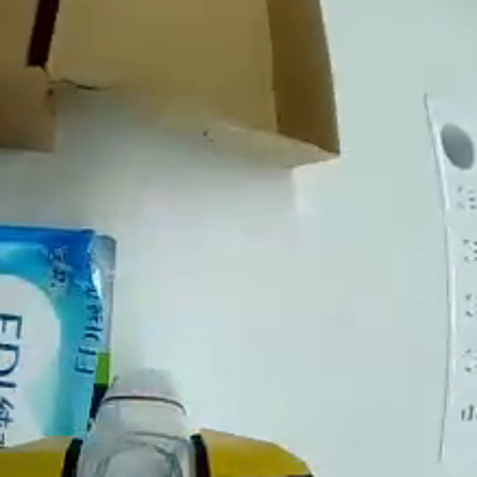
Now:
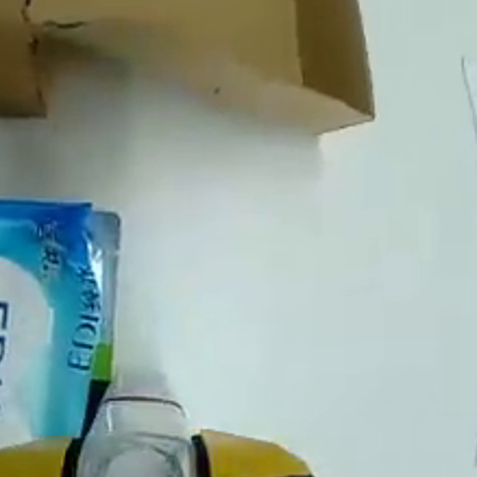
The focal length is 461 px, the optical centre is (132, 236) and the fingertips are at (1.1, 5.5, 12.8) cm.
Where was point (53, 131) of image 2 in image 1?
[58, 164]
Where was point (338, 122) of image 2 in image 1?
[309, 158]
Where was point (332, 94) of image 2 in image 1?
[304, 139]
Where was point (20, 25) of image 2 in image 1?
[40, 79]
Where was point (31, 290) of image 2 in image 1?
[42, 305]
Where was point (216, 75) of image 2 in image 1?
[205, 122]
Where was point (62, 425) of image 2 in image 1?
[69, 424]
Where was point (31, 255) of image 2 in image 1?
[42, 275]
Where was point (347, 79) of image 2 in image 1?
[317, 122]
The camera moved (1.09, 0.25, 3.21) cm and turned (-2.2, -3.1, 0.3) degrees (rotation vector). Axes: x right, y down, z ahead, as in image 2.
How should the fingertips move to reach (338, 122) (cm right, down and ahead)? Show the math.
Same point in image 1: (309, 158)
Lens distortion: too large to triangulate
Depth by eye ≈ 20.9 cm
Right of the camera ≈ 10.3 cm
Down from the camera ≈ -5.7 cm
Offset = (right, down, depth) - fingertips = (10.3, -5.7, 20.9) - (1.1, 5.5, 12.8) = (9.2, -11.2, 8.1) cm
Between the fingers? no
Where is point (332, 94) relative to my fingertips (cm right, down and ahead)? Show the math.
Same point in image 1: (304, 139)
Lens distortion: too large to triangulate
Depth by eye ≈ 21.2 cm
Right of the camera ≈ 10.2 cm
Down from the camera ≈ -7.3 cm
Offset = (right, down, depth) - fingertips = (10.2, -7.3, 21.2) - (1.1, 5.5, 12.8) = (9.1, -12.8, 8.4) cm
Between the fingers? no
